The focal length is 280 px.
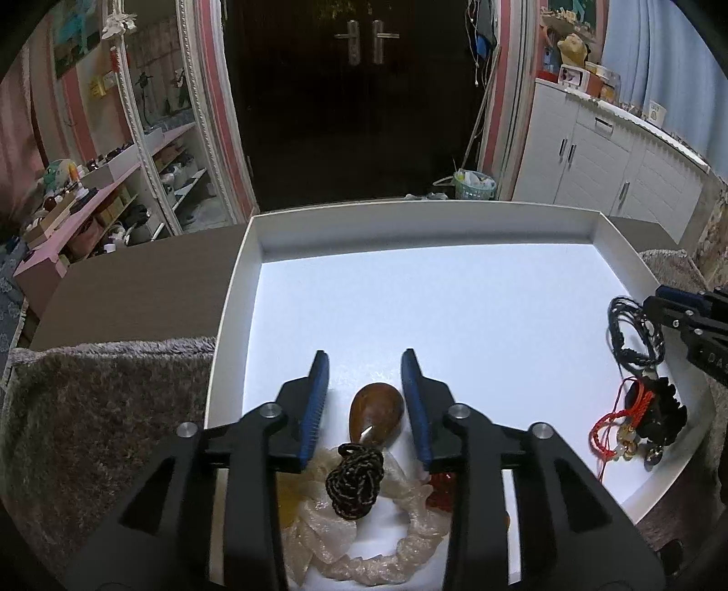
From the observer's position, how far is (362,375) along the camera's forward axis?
14.5 cm

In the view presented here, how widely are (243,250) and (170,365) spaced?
0.09 m

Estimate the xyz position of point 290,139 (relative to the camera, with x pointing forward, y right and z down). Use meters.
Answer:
(1.400, -0.414, -0.859)

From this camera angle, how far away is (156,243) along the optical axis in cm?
24.5

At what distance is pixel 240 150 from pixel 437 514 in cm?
169.1

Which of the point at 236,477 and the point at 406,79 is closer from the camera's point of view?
the point at 236,477

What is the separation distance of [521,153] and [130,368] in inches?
67.91

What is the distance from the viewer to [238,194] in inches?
54.44

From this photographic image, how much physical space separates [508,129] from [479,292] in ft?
5.11

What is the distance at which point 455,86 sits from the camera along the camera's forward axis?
48.37 inches

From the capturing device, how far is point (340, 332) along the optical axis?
16.4cm

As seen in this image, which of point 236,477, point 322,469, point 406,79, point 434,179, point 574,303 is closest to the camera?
point 236,477

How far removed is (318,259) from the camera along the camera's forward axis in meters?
0.20

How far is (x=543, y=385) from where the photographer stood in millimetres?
135

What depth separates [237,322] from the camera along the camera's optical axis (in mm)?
145

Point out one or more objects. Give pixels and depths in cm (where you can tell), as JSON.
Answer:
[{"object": "brown teardrop pendant", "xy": [376, 413], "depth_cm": 11.6}, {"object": "white tray", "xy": [455, 218], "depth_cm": 20.7}, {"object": "pale translucent bracelet", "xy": [364, 537]}]

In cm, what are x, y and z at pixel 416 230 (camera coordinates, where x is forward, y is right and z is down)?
(21.0, 4.0, -4.6)

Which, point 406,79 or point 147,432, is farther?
point 406,79
